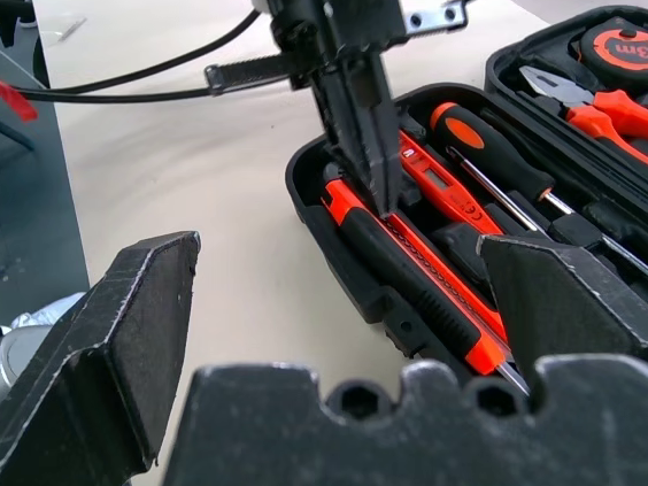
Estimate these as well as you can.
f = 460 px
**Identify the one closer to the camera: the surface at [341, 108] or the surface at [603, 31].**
surface at [341, 108]

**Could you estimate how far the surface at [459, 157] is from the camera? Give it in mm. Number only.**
258

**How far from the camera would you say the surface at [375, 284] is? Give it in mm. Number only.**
212

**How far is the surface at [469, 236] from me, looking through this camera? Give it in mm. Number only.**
225

